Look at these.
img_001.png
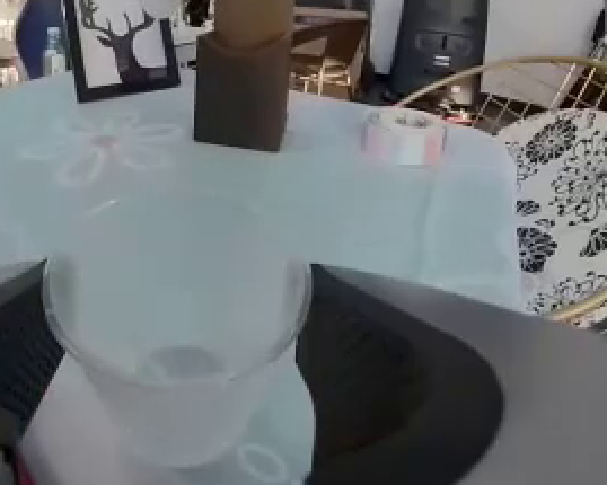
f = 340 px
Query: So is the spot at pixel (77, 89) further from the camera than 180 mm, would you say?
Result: Yes.
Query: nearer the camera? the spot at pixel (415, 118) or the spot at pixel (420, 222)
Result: The spot at pixel (420, 222).
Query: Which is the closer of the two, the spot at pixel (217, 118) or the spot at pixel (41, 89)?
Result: The spot at pixel (217, 118).
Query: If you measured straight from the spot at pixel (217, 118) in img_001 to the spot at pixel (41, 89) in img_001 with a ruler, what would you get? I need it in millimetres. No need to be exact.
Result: About 316 mm.
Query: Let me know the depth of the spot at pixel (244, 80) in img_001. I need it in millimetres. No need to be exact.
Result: About 262 mm.
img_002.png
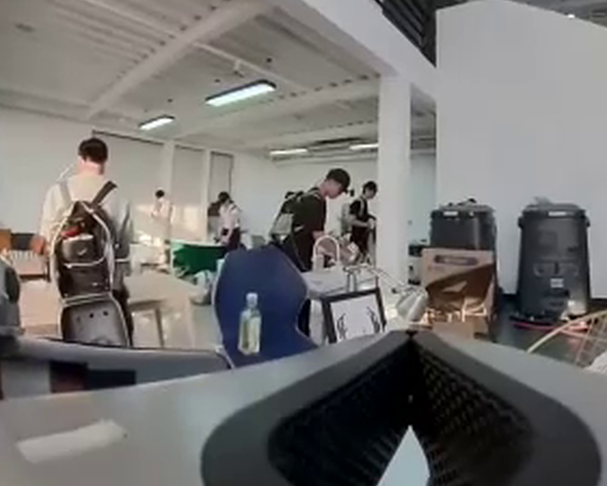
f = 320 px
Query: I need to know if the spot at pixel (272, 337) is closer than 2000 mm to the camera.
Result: Yes.
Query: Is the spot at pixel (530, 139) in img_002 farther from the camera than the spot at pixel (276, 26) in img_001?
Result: Yes.
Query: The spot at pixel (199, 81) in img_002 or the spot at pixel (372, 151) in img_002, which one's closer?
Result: The spot at pixel (199, 81) in img_002.
